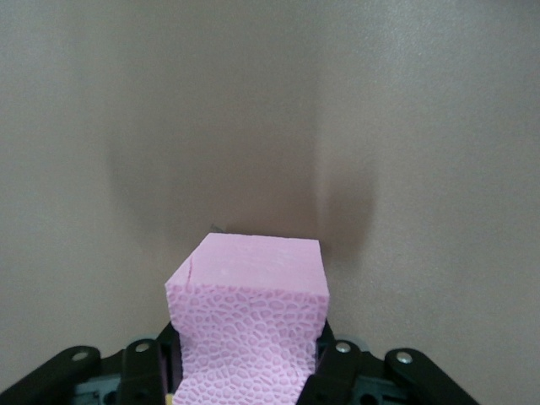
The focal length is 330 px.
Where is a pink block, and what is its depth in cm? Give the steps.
Location: (248, 295)
Opposite edges: (171, 319), (324, 319)
Span in the image = 324 - 171 = 153 px
Physical span ~ 5.7 cm
Distance from the camera = focal length * physical span / span in the image = 330 * 5.7 / 153 = 12.3 cm
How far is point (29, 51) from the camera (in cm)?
18.6
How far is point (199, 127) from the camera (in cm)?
17.8
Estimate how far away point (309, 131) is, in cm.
16.9
